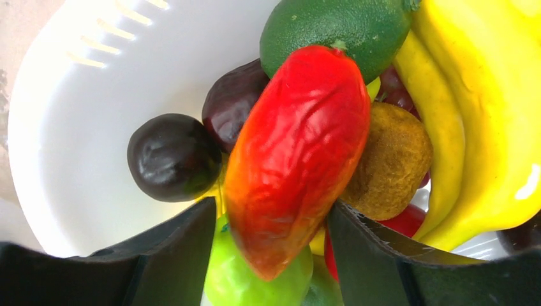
Horizontal side of the fingertips where the brown fruit near (x=392, y=162) appears: right
For it to be horizontally centred in the picture, the bin near (x=70, y=134) would have to travel to the right.
Compared with the yellow banana near (x=485, y=127), the jaws are further to the left in the image.
